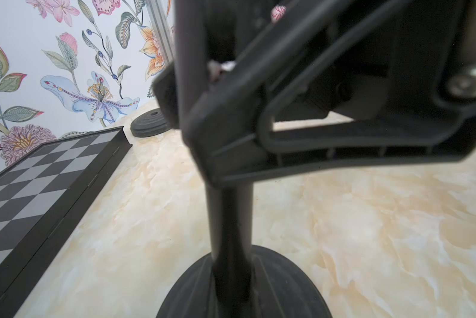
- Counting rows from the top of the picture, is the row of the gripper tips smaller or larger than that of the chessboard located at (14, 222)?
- larger
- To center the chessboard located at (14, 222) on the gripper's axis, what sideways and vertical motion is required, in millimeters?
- 214 mm to the left, then 56 mm down
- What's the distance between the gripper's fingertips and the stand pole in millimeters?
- 26 mm
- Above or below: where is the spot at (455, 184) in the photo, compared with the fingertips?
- above
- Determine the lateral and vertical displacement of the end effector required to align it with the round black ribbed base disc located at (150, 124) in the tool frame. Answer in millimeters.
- 167 mm to the left, then 44 mm down
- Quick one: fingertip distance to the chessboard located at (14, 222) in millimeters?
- 237 mm
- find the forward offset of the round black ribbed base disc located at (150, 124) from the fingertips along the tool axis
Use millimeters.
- 322 mm
